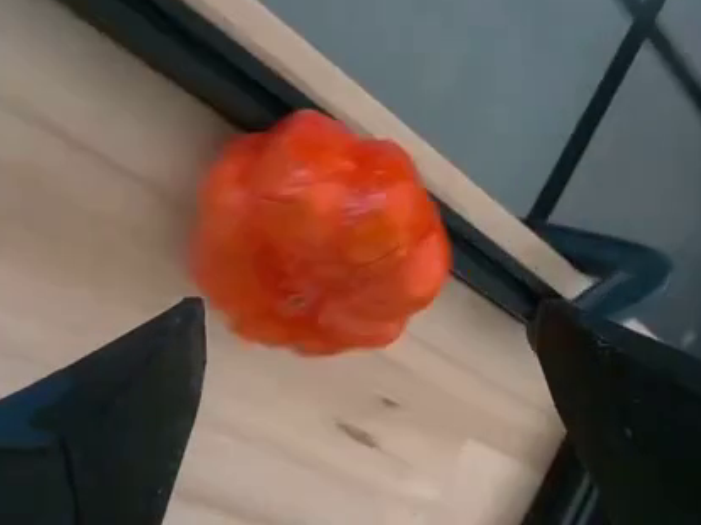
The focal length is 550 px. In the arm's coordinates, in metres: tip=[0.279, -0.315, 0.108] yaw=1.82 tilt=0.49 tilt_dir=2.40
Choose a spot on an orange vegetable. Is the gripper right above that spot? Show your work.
Orange vegetable: at (322, 256)
Spot straight below the gripper: (289, 275)
Error right in the picture ≈ 0.009 m
Error up in the picture ≈ 0.006 m
Picture right, in the arm's axes = (cos(yaw), sin(yaw)) = (cos(1.82), sin(1.82)) = (-0.247, 0.969)
Picture up, in the arm's axes = (-sin(yaw), cos(yaw)) = (-0.969, -0.247)
Move = error right × picture right + error up × picture up = 0.009 × (-0.247, 0.969) + 0.006 × (-0.969, -0.247) = (-0.008, 0.007) m
Target = tip + move = (0.279, -0.315) + (-0.008, 0.007) = (0.271, -0.308) m
Distance to move = √((-0.008)² + 0.007²) = 0.011 m
Lined up (within 0.02 m)? 0.011 < 0.02, so yes
